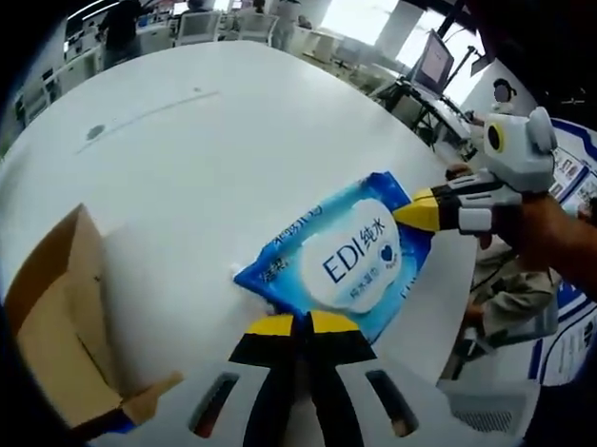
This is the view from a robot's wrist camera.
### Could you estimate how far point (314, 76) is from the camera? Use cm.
48.0 centimetres.

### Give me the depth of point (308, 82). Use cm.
43.0 centimetres.

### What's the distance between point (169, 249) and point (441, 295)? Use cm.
32.0 centimetres.

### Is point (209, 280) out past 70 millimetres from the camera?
Yep.

